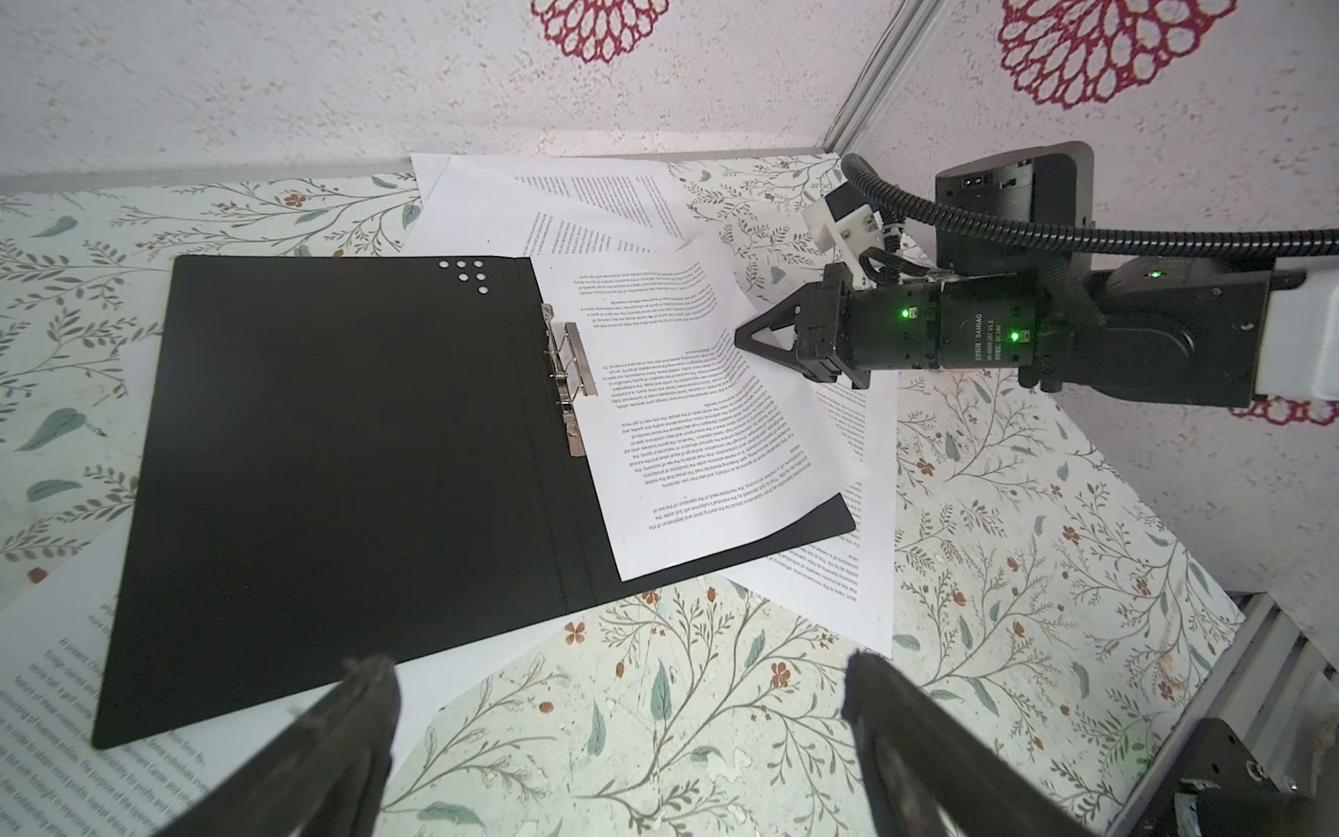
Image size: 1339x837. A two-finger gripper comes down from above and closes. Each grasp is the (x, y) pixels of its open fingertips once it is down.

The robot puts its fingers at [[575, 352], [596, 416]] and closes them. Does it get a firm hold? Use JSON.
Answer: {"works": false, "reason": "finger_hits_object"}

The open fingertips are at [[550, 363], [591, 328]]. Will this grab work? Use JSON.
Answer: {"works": true}

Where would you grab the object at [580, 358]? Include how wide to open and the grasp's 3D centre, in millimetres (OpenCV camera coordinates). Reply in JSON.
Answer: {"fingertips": [[562, 386], [582, 328]], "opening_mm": 64, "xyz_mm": [-50, -47, 402]}

